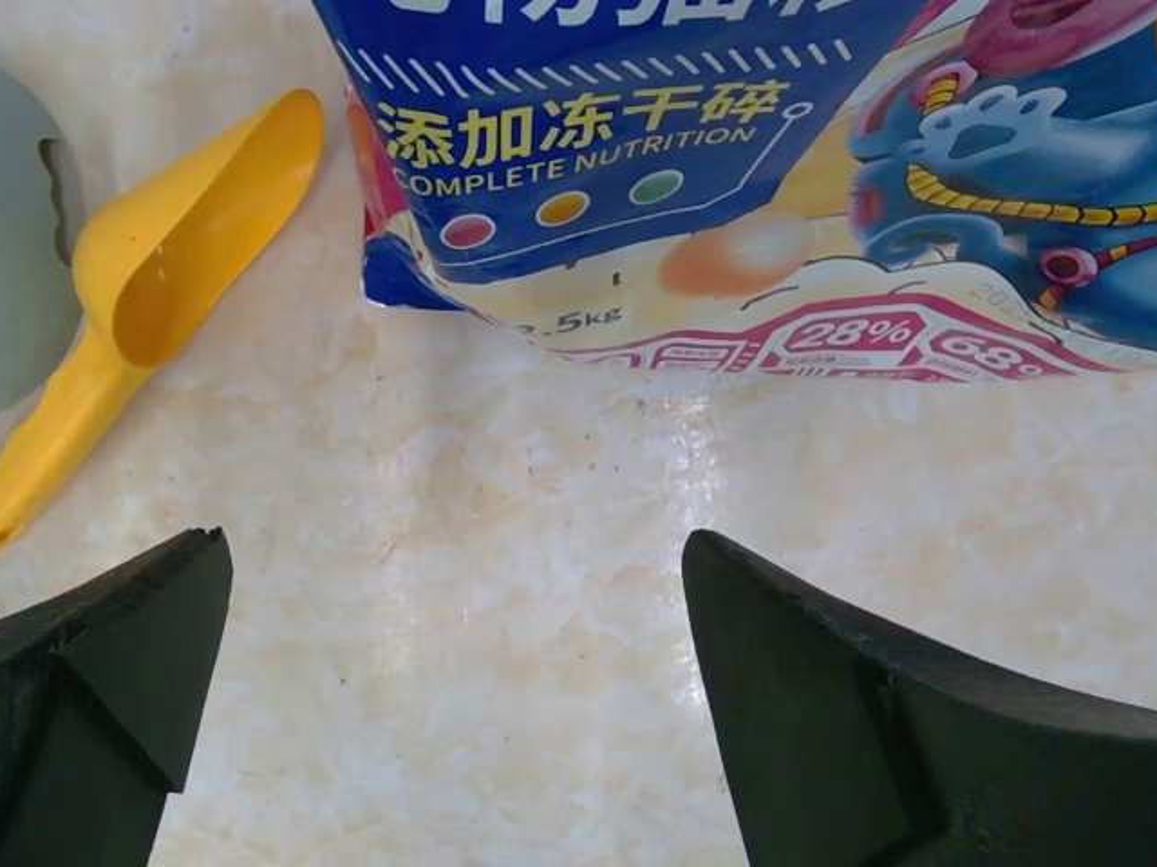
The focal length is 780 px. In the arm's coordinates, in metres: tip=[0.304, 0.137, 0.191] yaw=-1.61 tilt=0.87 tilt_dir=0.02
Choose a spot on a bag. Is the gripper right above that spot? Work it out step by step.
Bag: pixel (801, 188)
Going straight down, the gripper lands at: (486, 486)
Offset right in the picture ≈ 0.074 m
Offset up in the picture ≈ 0.074 m
Picture right, in the arm's axes = (cos(yaw), sin(yaw)) = (cos(-1.61), sin(-1.61)) = (-0.039, -0.999)
Picture up, in the arm's axes = (-sin(yaw), cos(yaw)) = (0.999, -0.039)
Move = offset right × picture right + offset up × picture up = 0.074 × (-0.039, -0.999) + 0.074 × (0.999, -0.039) = (0.071, -0.077) m
Goal = tip + move = (0.304, 0.137) + (0.071, -0.077) = (0.375, 0.060) m
Distance to move = √(0.071² + (-0.077)²) = 0.105 m
Lined up (within 0.02 m)? 0.105 ≥ 0.02, so no
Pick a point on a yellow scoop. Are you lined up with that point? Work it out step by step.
Yellow scoop: pixel (183, 233)
Going straight down, the gripper lands at: (486, 486)
Offset right in the picture ≈ -0.104 m
Offset up in the picture ≈ 0.092 m
Picture right, in the arm's axes = (cos(yaw), sin(yaw)) = (cos(-1.61), sin(-1.61)) = (-0.039, -0.999)
Picture up, in the arm's axes = (-sin(yaw), cos(yaw)) = (0.999, -0.039)
Move = offset right × picture right + offset up × picture up = -0.104 × (-0.039, -0.999) + 0.092 × (0.999, -0.039) = (0.096, 0.100) m
Goal = tip + move = (0.304, 0.137) + (0.096, 0.100) = (0.400, 0.237) m
Distance to move = √(0.096² + 0.100²) = 0.139 m
Lined up (within 0.02 m)? 0.139 ≥ 0.02, so no
